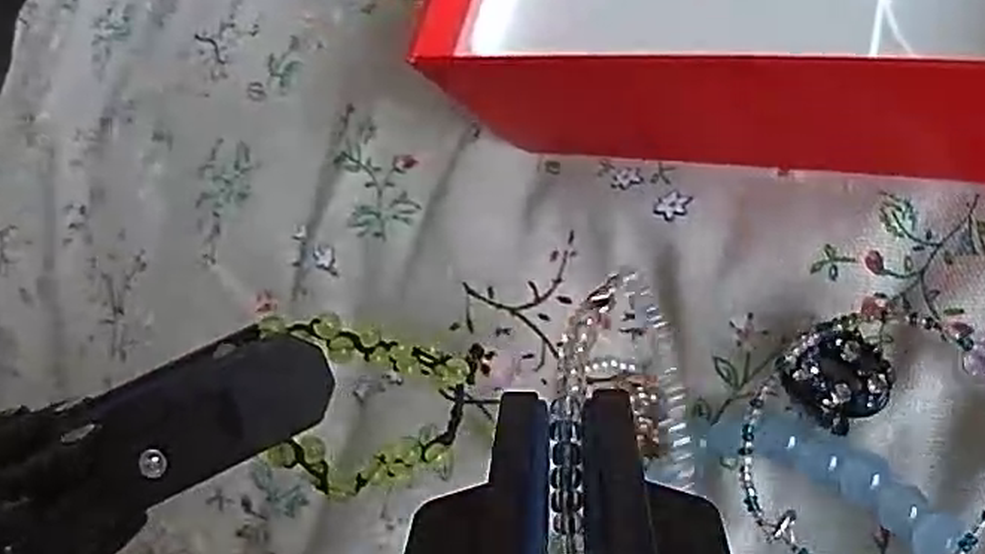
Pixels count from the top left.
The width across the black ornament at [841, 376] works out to 0.022 metres.
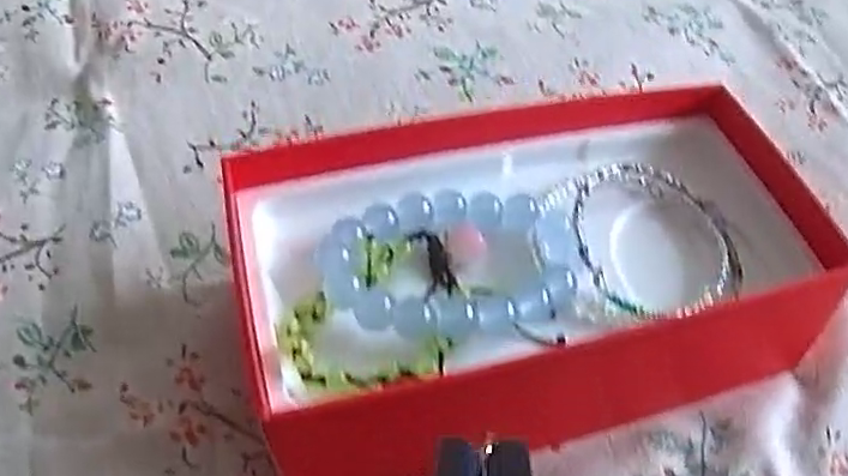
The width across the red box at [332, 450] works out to 0.107 metres.
